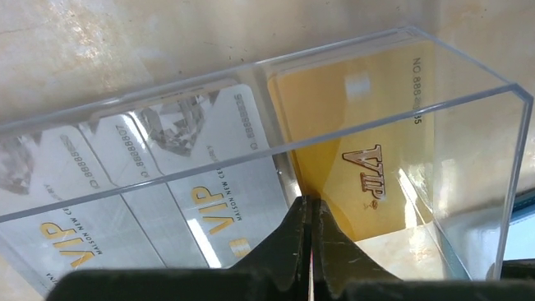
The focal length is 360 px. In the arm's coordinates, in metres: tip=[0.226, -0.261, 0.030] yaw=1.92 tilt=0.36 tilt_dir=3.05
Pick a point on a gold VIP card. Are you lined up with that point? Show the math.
Gold VIP card: pixel (362, 170)
Spot straight below the gripper: (304, 185)
Error right in the image: about 0.020 m
Error up in the image: about 0.018 m
Image right, in the arm's axes = (cos(yaw), sin(yaw)) = (cos(1.92), sin(1.92)) = (-0.342, 0.940)
Image up, in the arm's axes = (-sin(yaw), cos(yaw)) = (-0.940, -0.342)
Move = error right * image right + error up * image up = 0.020 * (-0.342, 0.940) + 0.018 * (-0.940, -0.342) = (-0.024, 0.013) m
Target = tip + move = (0.226, -0.261) + (-0.024, 0.013) = (0.202, -0.248) m
Distance to move = sqrt((-0.024)^2 + 0.013^2) = 0.027 m
Lined up (within 0.02 m)? 0.027 >= 0.02, so no
